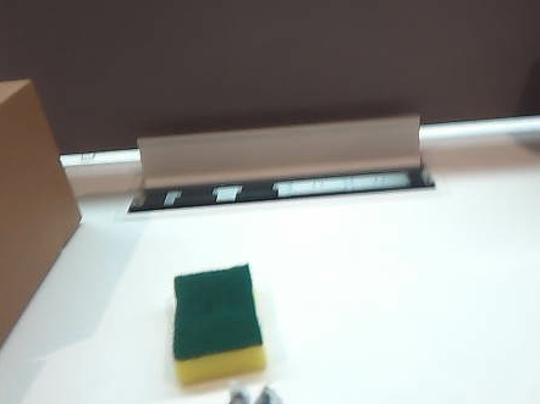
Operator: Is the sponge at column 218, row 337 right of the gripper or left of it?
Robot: left
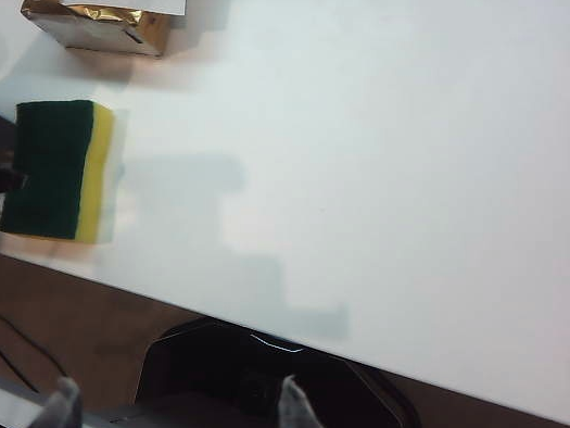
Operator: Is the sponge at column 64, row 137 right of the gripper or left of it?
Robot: left
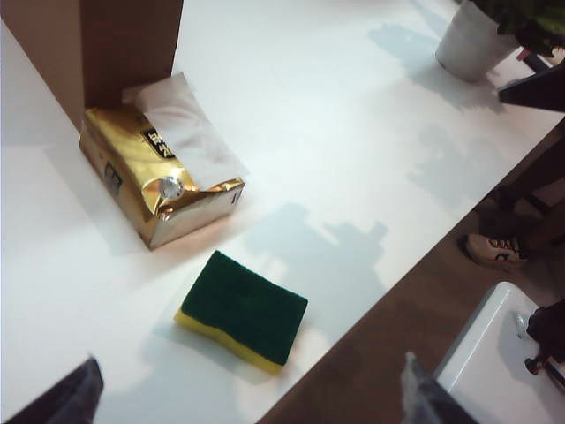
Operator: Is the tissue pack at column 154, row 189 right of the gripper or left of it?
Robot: left
